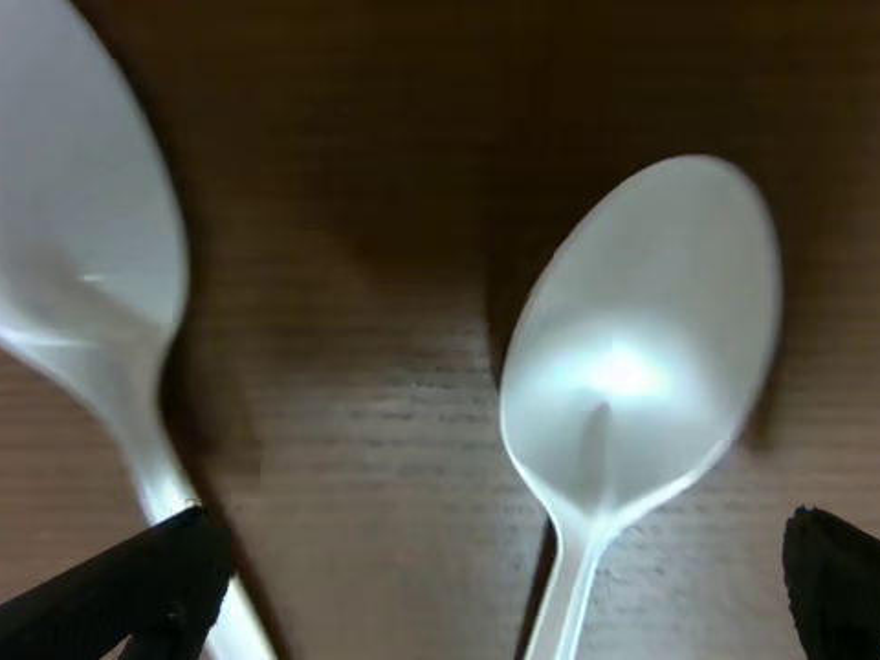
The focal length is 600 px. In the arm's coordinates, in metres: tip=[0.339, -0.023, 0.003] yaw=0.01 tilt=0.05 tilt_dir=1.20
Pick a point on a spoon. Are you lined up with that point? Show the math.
Spoon: pixel (642, 349)
Spot straight below the gripper: (492, 484)
Offset right in the image ≈ 0.022 m
Offset up in the image ≈ 0.032 m
Image right, in the arm's axes = (cos(yaw), sin(yaw)) = (cos(0.01), sin(0.01)) = (1.000, 0.010)
Image up, in the arm's axes = (-sin(yaw), cos(yaw)) = (-0.010, 1.000)
Move = offset right * image right + offset up * image up = 0.022 * (1.000, 0.010) + 0.032 * (-0.010, 1.000) = (0.022, 0.032) m
New position = tip + move = (0.339, -0.023) + (0.022, 0.032) = (0.361, 0.009) m
Distance to move = sqrt(0.022^2 + 0.032^2) = 0.039 m
Lined up (within 0.02 m)? 0.039 >= 0.02, so no
